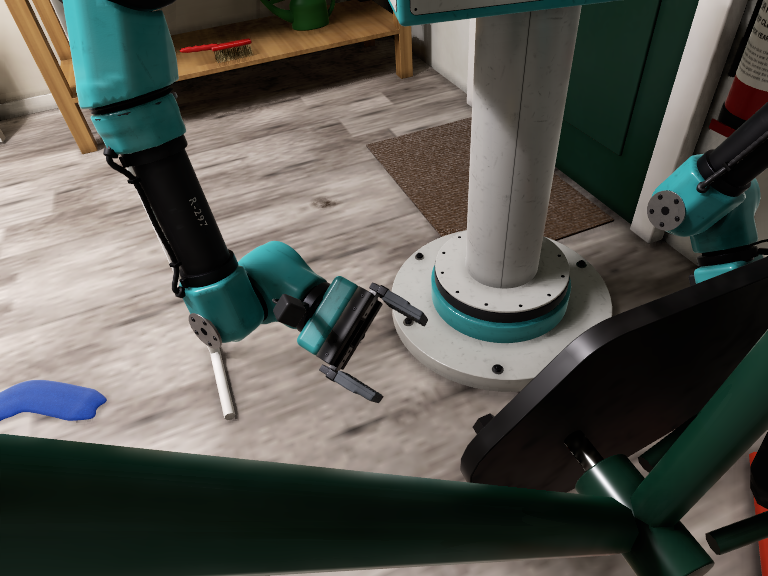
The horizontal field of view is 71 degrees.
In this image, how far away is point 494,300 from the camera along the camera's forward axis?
119.5 centimetres

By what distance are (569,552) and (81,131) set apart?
2.35 meters

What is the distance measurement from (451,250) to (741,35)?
76.1cm

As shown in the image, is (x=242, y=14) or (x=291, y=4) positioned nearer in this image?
(x=291, y=4)

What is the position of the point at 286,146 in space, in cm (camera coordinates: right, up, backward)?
(-37.9, 55.0, -208.1)

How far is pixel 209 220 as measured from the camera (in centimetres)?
56.8

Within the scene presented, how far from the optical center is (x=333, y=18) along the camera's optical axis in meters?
2.50

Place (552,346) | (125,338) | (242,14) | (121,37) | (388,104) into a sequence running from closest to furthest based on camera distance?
(121,37) < (552,346) < (125,338) < (388,104) < (242,14)

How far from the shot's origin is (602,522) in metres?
0.30

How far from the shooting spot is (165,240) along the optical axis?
1.846 ft

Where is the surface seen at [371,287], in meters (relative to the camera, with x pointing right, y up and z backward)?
(-0.015, 0.001, -0.627)

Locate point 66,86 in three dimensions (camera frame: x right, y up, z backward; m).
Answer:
(-1.177, 0.747, -1.984)

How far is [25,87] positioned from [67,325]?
63.26 inches

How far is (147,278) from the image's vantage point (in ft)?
5.10

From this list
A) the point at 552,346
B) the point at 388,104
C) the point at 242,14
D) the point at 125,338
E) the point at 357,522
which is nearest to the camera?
the point at 357,522

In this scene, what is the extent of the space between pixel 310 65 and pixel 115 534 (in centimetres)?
282.9

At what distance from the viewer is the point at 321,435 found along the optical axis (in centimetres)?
113.5

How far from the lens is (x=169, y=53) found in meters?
0.49

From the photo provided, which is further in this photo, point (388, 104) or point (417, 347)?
point (388, 104)

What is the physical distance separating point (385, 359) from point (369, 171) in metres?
0.86

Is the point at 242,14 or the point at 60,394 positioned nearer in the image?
the point at 60,394

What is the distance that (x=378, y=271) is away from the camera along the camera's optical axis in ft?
4.94

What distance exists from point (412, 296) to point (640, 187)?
0.72 m
